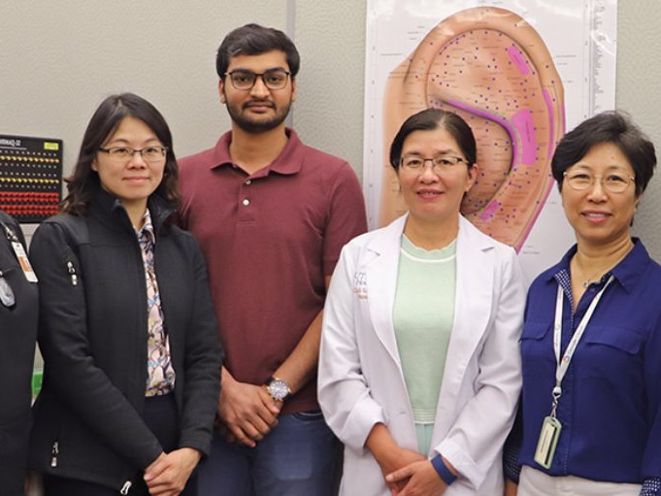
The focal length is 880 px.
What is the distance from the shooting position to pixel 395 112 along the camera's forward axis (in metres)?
2.53

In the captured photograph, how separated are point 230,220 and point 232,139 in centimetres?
27

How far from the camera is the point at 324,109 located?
262 centimetres

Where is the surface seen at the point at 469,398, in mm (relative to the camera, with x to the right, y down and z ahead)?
(329, 356, 2068)

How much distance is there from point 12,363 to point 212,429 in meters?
0.49

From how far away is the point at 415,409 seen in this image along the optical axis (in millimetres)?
2077

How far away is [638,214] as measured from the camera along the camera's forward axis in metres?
2.27

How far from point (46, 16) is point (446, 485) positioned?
206 centimetres

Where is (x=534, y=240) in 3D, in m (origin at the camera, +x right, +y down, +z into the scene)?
(0.56, -0.02, 2.39)

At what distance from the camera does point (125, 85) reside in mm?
2879

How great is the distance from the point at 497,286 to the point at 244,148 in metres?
0.80

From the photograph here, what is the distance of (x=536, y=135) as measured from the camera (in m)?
2.39

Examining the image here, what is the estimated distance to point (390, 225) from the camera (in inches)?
89.6

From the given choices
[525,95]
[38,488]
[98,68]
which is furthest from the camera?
[98,68]

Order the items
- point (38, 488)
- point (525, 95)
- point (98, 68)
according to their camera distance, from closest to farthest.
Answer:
point (38, 488) → point (525, 95) → point (98, 68)

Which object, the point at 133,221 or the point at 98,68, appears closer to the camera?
the point at 133,221

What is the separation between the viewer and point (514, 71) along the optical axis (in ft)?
7.88

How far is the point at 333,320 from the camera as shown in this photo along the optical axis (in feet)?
7.17

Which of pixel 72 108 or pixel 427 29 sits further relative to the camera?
pixel 72 108

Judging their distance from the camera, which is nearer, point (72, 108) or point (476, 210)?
point (476, 210)

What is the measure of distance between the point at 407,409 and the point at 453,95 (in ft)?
3.02

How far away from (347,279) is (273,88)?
57cm

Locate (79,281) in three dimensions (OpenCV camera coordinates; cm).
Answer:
(-56, 8, 197)
